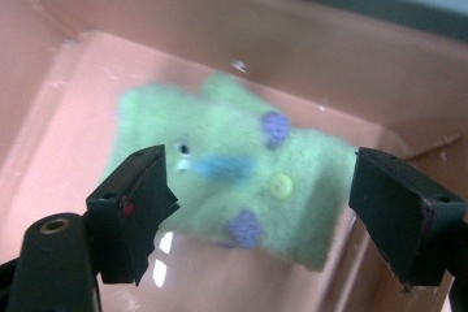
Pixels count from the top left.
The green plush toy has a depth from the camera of 125 mm.
